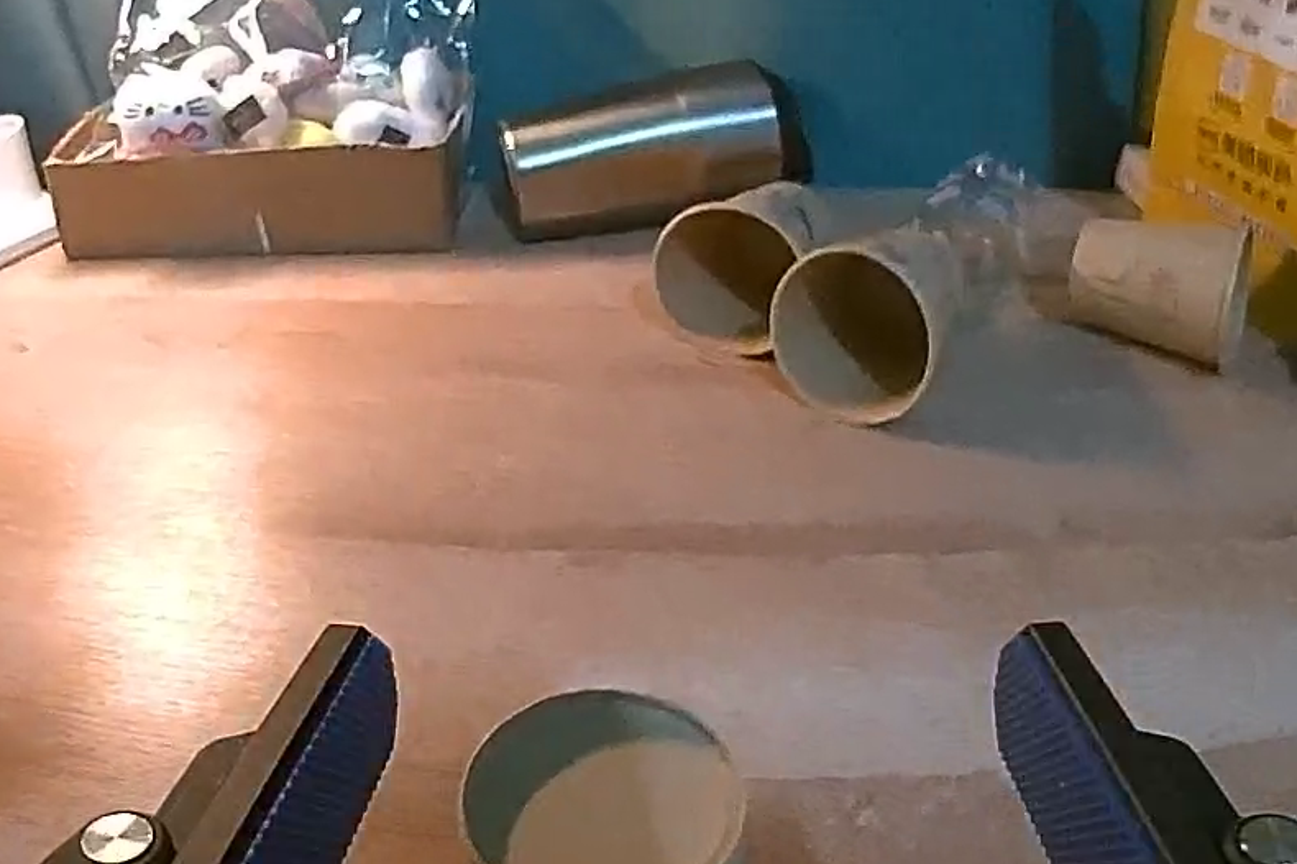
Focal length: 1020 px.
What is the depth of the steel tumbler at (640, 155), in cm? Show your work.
Actual size ≈ 17.4 cm
Edges: (502, 200), (796, 106)
Apparent size = √((796 − 502)² + (200 − 106)²) = 309 px
Distance = focal length × actual size / apparent size = 1020 × 17.4 / 309 = 57.4 cm
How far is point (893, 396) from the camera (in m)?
0.425
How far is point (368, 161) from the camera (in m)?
0.523
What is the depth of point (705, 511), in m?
0.374
